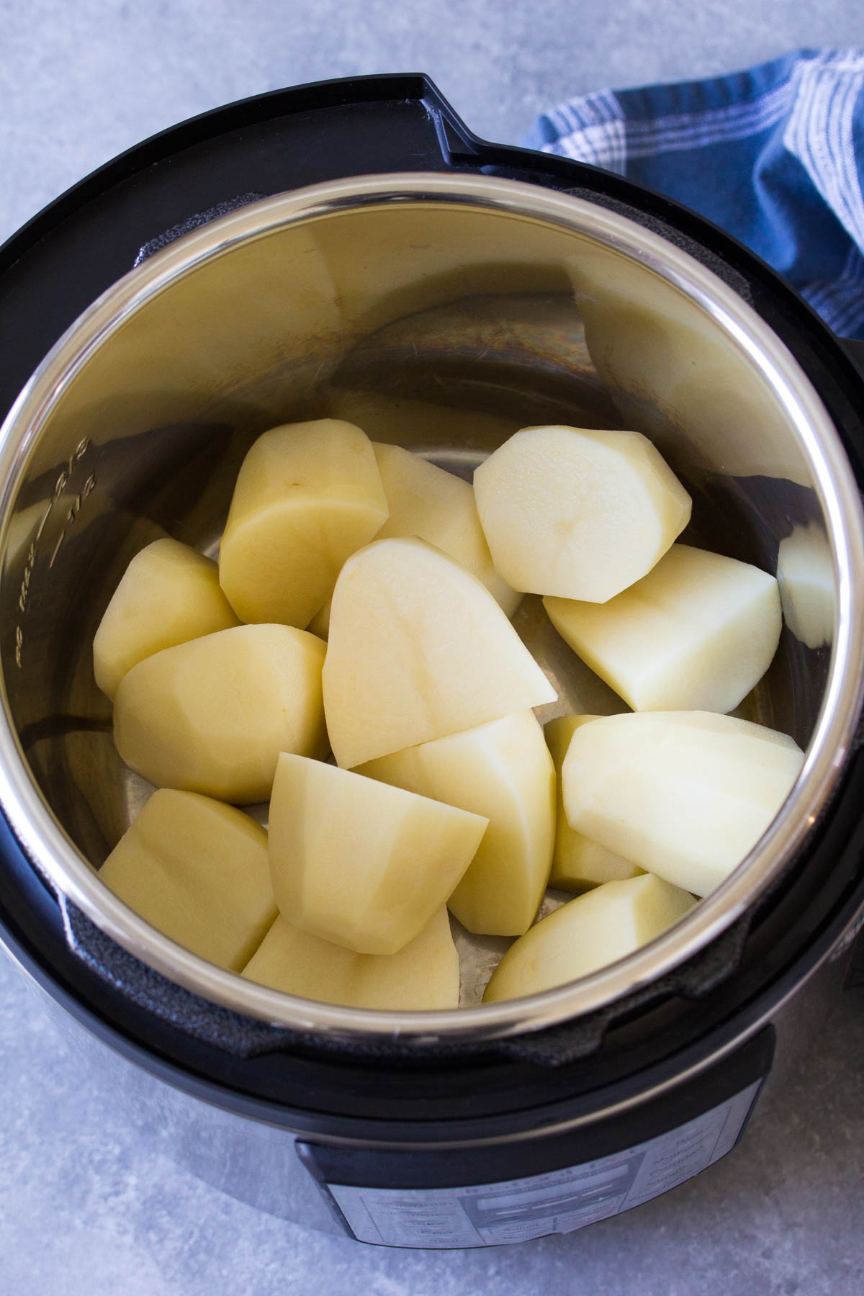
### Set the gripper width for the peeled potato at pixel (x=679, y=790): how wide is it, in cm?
4.7 centimetres

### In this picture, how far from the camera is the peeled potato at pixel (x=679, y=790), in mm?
460 millimetres

